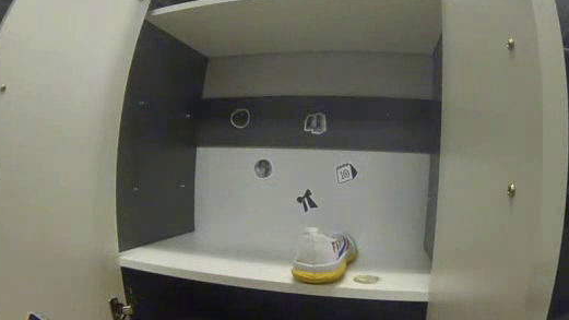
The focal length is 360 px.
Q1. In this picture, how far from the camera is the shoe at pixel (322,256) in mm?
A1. 413

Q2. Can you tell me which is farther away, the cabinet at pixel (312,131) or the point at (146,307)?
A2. cabinet at pixel (312,131)

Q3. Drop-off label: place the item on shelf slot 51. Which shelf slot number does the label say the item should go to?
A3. The label says the item should go to shelf slot 51.

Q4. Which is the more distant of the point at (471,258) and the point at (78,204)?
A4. point at (78,204)

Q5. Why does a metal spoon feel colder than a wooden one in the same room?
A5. Metal conducts heat away from your hand faster than wood does, so it feels colder.

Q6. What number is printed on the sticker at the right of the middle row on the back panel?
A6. 10

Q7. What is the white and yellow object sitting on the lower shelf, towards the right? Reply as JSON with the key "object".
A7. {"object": "shoe"}

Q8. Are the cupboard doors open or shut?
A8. Open

